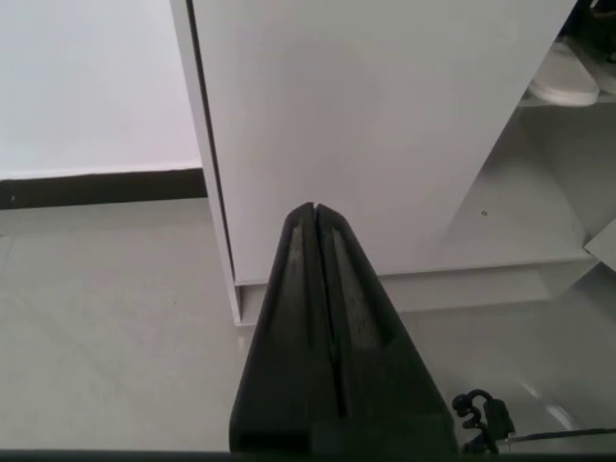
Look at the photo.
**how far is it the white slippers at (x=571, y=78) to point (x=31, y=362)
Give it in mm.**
626 millimetres

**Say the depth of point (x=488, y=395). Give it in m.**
It's 0.503 metres away.

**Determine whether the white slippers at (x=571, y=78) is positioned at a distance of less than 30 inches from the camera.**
Yes

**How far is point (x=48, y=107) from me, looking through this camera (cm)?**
I'd estimate 48.8 centimetres.

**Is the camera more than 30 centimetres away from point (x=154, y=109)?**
Yes

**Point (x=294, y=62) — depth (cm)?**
Close to 24.8 centimetres.

